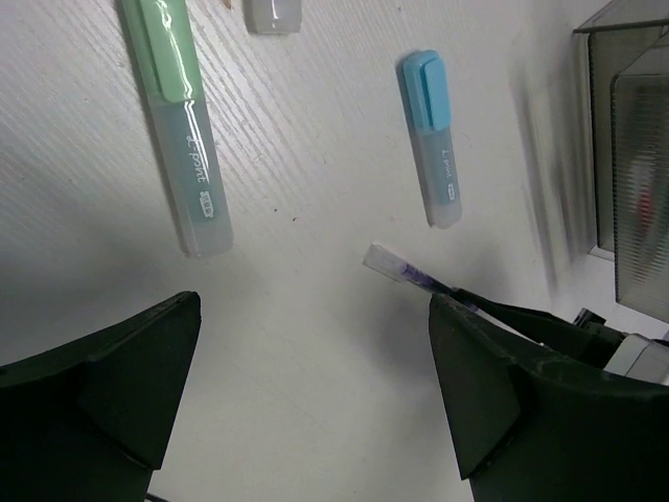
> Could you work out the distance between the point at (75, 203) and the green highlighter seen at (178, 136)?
About 2.1 in.
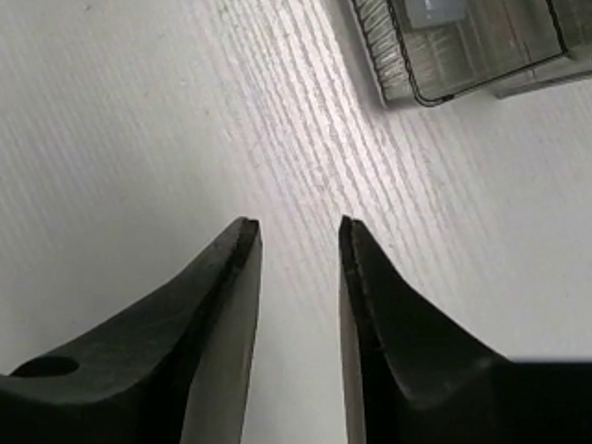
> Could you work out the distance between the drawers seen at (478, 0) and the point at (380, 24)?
About 1.7 in.
